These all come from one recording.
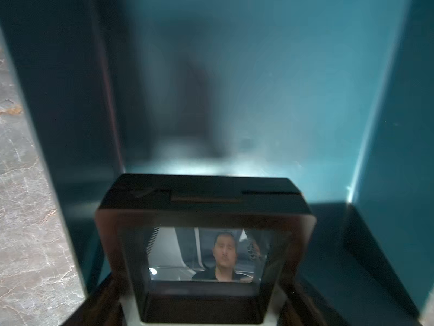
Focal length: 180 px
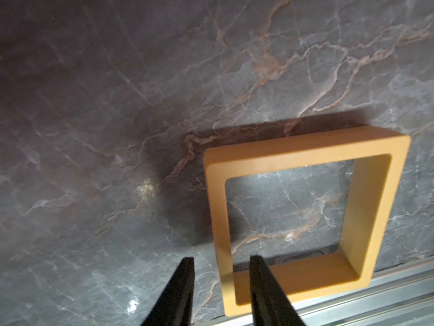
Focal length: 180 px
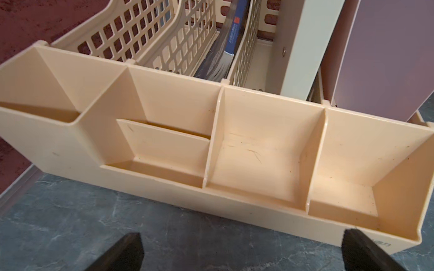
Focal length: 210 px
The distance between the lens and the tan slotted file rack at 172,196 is 18.5 centimetres.
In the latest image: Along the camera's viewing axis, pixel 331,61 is 13.6 centimetres out.
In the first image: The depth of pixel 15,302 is 20.0 centimetres.
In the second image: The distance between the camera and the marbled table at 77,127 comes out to 8.0 centimetres.
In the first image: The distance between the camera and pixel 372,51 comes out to 12.0 centimetres.
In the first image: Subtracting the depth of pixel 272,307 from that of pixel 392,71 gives 5.0 centimetres.
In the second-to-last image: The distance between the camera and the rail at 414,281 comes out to 14.6 centimetres.
